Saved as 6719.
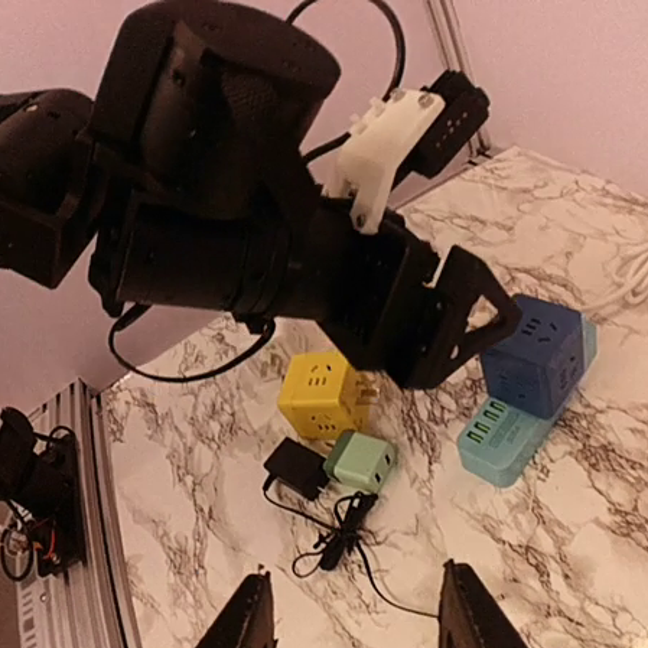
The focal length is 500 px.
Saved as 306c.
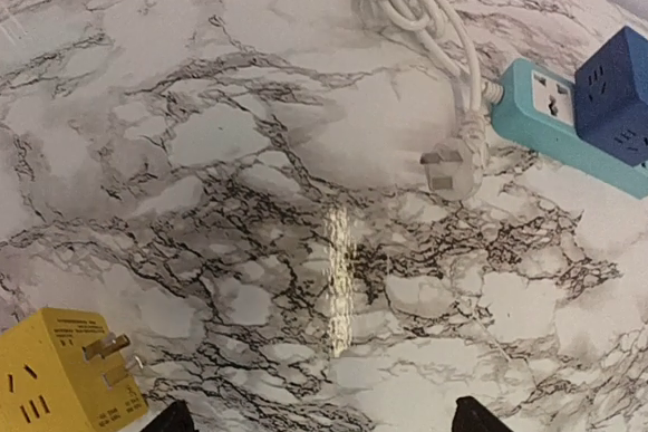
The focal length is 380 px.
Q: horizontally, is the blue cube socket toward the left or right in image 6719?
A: right
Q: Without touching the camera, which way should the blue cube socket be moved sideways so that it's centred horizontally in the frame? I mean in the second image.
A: left
